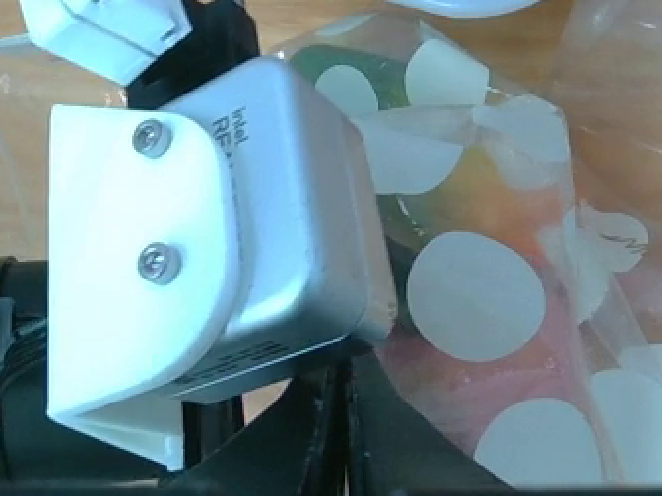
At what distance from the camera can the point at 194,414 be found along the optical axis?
14.1 centimetres

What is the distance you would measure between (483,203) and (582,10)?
0.151 meters

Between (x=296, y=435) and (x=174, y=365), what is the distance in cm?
1.8

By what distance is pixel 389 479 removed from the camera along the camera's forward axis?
0.081 metres

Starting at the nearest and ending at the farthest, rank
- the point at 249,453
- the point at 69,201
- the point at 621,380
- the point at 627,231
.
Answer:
the point at 249,453 < the point at 69,201 < the point at 621,380 < the point at 627,231

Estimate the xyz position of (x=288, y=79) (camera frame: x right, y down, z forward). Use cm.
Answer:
(-0.6, -2.3, 10.4)

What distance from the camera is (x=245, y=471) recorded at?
0.275 feet

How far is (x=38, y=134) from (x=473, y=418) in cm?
30.8

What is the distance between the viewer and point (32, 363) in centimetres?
16.2

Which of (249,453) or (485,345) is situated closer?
(249,453)

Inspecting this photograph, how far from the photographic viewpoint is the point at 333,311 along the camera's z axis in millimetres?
99

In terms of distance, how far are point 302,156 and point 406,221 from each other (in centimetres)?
7.1

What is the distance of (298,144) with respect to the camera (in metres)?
0.100

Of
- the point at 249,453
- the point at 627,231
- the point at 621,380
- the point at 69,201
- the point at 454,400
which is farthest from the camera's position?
the point at 627,231

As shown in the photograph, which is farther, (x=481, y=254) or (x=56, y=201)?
(x=481, y=254)

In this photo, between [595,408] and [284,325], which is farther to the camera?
[595,408]

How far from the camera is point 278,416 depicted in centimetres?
10.3

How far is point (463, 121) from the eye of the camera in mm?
184

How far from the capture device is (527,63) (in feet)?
0.974

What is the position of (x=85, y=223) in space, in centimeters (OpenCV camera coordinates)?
(-3.5, -0.3, 10.9)

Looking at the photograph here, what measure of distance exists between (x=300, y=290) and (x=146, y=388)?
0.083ft

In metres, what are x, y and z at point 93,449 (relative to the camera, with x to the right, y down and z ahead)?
(-0.052, 0.044, 0.167)
